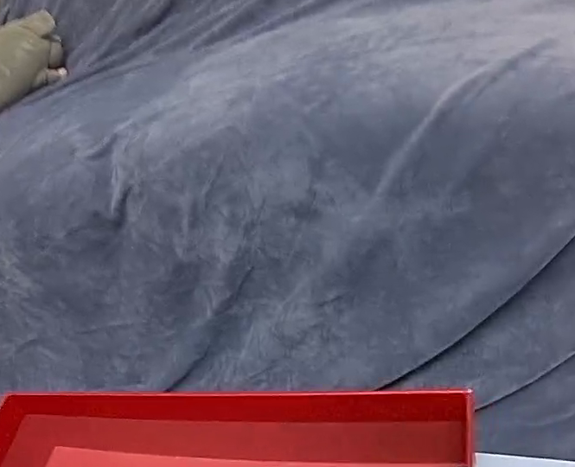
In this image, which is closer: point column 117, row 287 or point column 571, row 420?
point column 571, row 420
I'd like the distance from the camera to point column 140, row 318.
~0.784 metres
Relative to the camera, is point column 118, row 209 farther off than point column 78, row 67? Yes or no?
no
